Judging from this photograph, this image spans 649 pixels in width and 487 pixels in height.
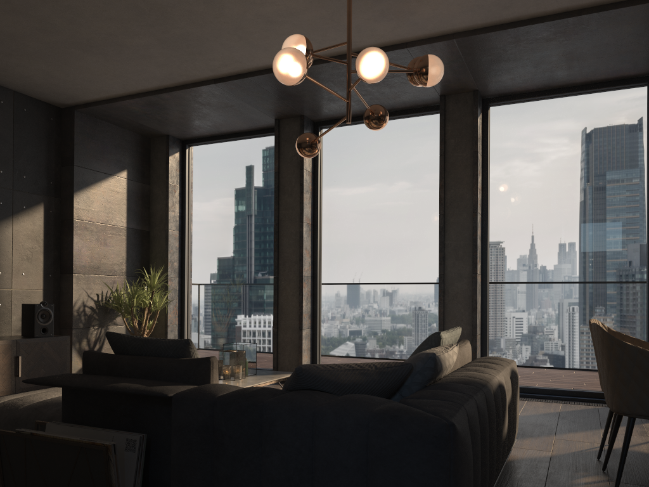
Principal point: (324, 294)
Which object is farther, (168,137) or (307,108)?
(168,137)

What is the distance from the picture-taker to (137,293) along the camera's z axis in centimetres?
646

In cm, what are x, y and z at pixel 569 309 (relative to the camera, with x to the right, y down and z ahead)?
(236, 14, 540)

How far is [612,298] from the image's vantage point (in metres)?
5.24

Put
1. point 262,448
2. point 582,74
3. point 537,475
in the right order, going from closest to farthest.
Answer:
point 262,448
point 537,475
point 582,74

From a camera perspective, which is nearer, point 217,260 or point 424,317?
point 424,317

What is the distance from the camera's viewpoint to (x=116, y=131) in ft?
22.0

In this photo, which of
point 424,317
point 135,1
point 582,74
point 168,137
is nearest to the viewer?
point 135,1

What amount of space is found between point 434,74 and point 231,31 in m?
1.88

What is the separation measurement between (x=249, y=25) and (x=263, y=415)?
3419 mm

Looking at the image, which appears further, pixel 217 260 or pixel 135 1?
pixel 217 260

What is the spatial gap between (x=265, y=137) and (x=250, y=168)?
0.41 metres

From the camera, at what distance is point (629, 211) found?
5192 mm

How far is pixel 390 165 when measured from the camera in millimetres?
6167

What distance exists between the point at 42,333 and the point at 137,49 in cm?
282

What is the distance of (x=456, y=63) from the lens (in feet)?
16.0

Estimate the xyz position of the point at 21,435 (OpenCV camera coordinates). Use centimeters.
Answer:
(-133, 61, 245)

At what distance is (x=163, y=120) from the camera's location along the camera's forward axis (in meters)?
6.50

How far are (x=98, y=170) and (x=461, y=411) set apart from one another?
5.78 m

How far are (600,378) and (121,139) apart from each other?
5.86 metres

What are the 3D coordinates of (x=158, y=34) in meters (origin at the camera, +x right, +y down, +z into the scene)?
(-1.33, -2.08, 4.48)

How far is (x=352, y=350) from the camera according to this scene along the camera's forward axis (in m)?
6.34

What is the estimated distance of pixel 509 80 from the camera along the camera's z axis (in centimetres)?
526
